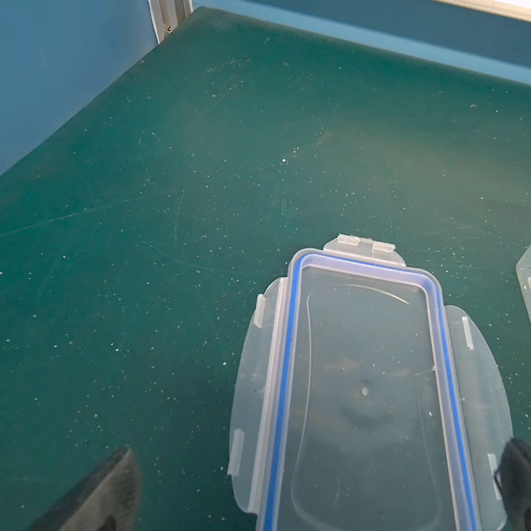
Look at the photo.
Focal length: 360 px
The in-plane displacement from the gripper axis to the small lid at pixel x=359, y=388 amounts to 2.0 centimetres to the right and 4.2 centimetres down.
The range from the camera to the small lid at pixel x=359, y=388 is 16.8 centimetres.
